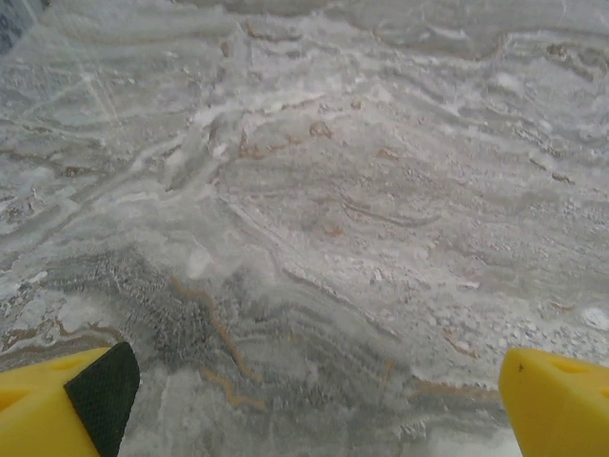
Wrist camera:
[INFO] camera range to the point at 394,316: 0.160 m.
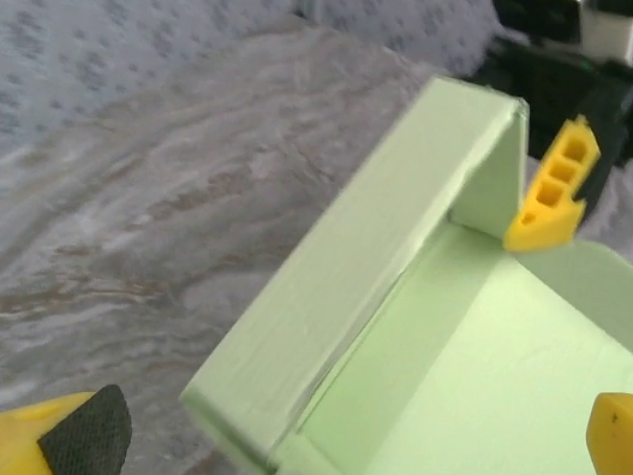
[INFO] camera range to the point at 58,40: 0.547 m.
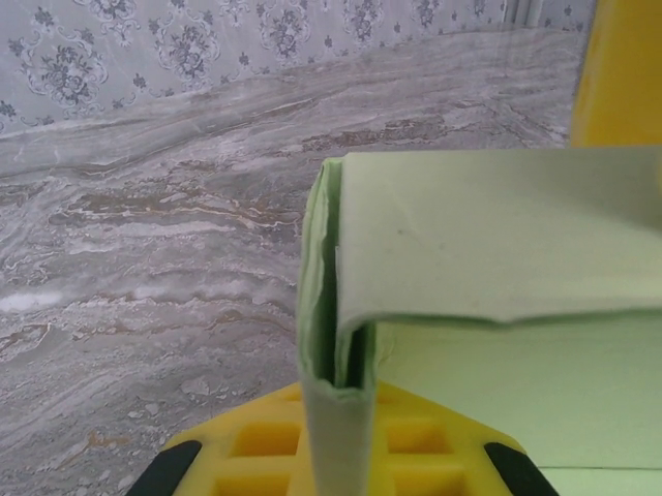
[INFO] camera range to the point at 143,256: 0.208 m.
